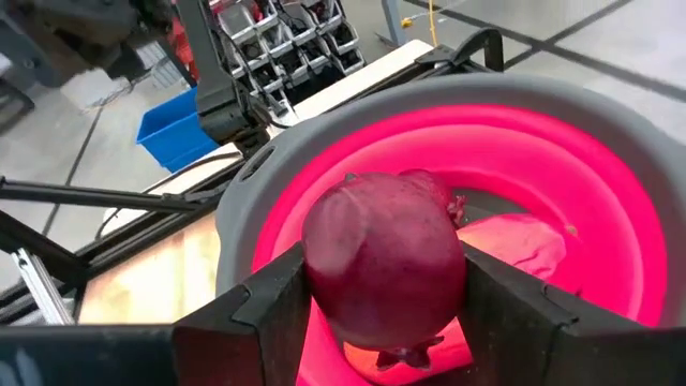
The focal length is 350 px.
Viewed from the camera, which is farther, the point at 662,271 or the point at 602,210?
the point at 602,210

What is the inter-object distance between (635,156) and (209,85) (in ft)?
1.60

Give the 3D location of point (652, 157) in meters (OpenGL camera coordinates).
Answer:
(0.119, 0.015, -0.133)

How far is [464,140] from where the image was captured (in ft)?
0.72

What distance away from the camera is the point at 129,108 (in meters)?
3.79

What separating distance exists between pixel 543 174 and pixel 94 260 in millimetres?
675

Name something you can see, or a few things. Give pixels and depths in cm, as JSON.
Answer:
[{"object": "dark red ball", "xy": [383, 261], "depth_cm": 8.0}]

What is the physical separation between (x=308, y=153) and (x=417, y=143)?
0.237 feet

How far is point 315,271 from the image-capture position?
0.284ft

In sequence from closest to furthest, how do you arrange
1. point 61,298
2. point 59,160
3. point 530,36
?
point 61,298, point 530,36, point 59,160

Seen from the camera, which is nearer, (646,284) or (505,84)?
(646,284)

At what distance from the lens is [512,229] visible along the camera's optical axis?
0.507ft

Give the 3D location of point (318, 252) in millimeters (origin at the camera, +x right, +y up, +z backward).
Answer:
(-6, -14, -87)

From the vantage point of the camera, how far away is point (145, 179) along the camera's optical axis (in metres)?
2.54

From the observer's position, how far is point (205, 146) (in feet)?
7.31

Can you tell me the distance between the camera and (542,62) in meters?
1.94

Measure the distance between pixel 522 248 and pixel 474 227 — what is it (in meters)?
0.02

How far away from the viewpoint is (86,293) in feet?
1.84
